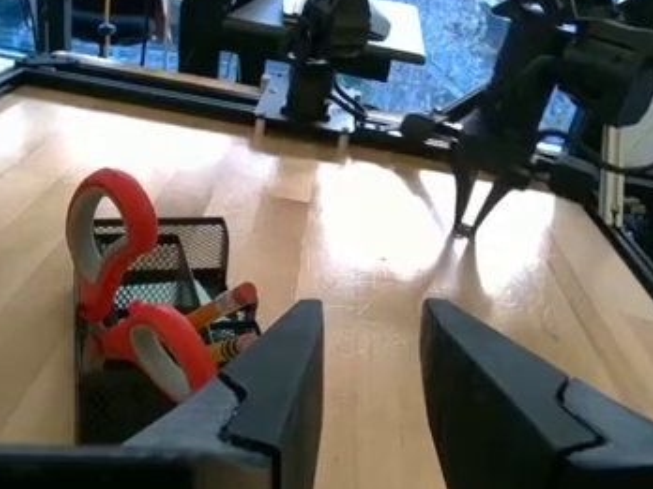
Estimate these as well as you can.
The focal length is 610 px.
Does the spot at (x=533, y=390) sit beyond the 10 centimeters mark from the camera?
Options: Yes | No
No

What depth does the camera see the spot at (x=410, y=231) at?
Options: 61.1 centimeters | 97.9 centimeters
61.1 centimeters

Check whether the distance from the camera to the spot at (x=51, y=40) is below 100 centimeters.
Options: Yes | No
No

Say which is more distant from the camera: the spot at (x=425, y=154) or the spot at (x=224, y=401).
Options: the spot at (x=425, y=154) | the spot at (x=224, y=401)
the spot at (x=425, y=154)

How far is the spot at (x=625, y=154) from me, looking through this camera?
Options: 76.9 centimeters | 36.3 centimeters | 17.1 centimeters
76.9 centimeters

